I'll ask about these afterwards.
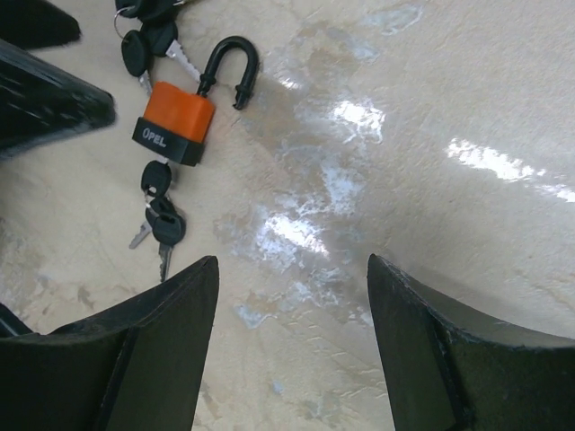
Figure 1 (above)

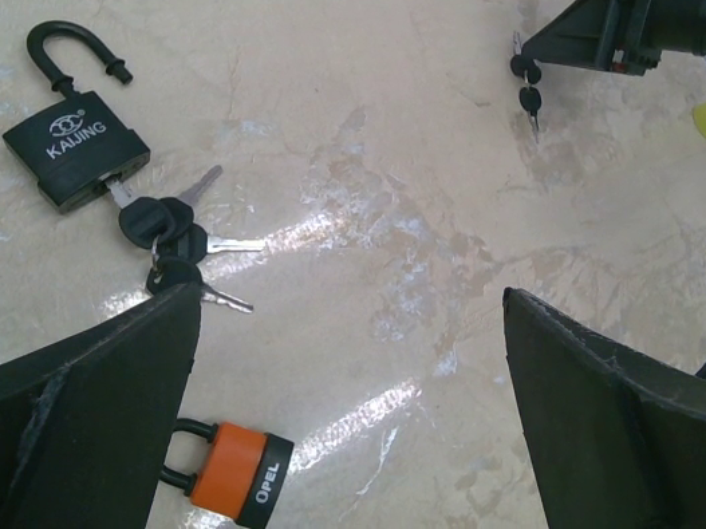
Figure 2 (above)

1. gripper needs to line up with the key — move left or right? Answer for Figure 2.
left
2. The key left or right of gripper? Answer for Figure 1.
left
